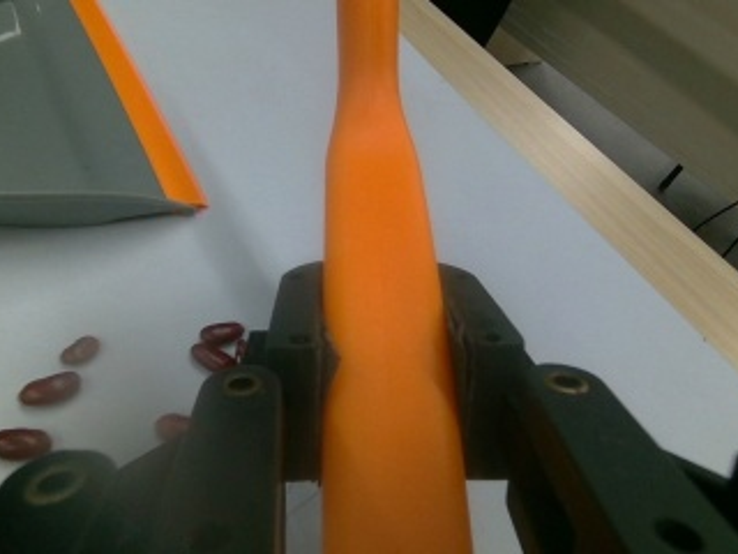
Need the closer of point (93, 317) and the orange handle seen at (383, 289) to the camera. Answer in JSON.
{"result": "orange handle seen at (383, 289)"}

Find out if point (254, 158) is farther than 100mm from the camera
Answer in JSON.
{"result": true}

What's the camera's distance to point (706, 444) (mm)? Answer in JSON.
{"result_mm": 196}

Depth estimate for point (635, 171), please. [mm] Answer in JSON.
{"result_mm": 1626}

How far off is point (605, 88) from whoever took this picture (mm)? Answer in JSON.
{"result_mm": 1293}

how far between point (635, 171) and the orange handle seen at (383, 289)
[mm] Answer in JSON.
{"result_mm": 1781}

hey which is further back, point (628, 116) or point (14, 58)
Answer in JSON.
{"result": "point (628, 116)"}

